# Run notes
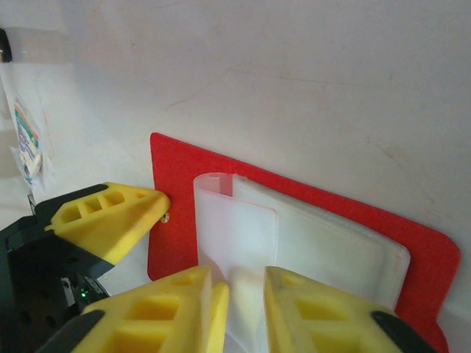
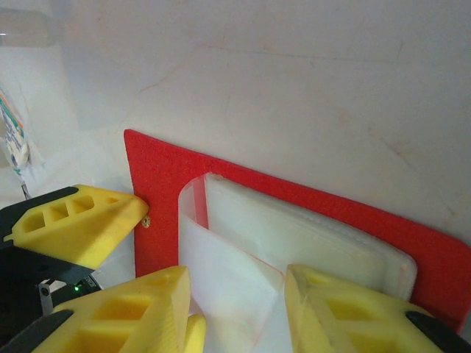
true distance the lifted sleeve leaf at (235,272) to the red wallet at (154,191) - 7cm
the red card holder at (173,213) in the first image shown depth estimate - 19cm
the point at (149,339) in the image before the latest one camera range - 6cm
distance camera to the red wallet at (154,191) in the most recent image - 16cm
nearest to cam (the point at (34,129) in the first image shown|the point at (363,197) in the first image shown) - the point at (363,197) in the first image shown
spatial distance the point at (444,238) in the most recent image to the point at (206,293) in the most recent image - 10cm
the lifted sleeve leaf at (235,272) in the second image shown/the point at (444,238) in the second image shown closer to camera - the point at (444,238) in the second image shown
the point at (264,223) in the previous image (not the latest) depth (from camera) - 12cm
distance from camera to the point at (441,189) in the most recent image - 6cm
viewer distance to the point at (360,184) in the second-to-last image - 10cm
